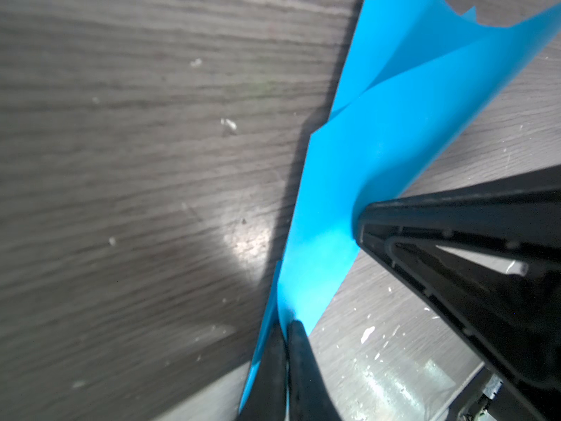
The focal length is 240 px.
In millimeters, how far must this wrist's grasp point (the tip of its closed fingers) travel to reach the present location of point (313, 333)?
22

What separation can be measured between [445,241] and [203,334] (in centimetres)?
8.4

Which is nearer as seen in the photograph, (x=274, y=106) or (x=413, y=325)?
(x=274, y=106)

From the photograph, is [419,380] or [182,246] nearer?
[182,246]

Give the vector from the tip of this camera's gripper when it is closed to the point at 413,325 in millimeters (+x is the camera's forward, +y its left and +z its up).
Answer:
(70, -92, -28)

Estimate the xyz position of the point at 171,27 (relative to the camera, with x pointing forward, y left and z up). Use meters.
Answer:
(0.051, 0.024, 0.038)

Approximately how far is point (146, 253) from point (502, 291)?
123mm

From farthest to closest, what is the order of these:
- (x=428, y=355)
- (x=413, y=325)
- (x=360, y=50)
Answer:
(x=428, y=355)
(x=413, y=325)
(x=360, y=50)

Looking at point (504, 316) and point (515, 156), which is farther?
point (515, 156)

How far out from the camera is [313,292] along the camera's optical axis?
0.325ft

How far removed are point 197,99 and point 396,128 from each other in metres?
0.070

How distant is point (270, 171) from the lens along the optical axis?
0.074 meters

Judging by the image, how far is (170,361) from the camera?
0.078 metres

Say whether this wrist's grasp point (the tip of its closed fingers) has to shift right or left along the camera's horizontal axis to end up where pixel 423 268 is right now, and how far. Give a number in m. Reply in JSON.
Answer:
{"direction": "right", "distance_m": 0.052}

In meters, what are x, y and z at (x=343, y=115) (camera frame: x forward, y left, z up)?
(0.077, -0.021, 0.030)

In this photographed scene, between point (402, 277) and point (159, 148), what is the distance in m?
0.092

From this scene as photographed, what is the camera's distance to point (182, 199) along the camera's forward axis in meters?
0.064

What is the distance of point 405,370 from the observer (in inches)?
7.23

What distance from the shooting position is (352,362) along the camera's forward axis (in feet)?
0.455

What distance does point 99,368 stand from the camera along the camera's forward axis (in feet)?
0.221

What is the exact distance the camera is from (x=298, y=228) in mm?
85

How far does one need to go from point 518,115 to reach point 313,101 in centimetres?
17.1

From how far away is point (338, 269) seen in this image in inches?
4.03

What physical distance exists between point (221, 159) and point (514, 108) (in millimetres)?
191

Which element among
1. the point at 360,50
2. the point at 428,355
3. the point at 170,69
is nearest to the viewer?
the point at 170,69

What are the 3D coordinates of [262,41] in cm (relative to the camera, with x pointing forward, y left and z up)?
(6.1, 0.5, 4.2)

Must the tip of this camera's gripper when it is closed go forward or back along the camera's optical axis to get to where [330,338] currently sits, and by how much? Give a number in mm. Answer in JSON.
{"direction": "forward", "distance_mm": 23}
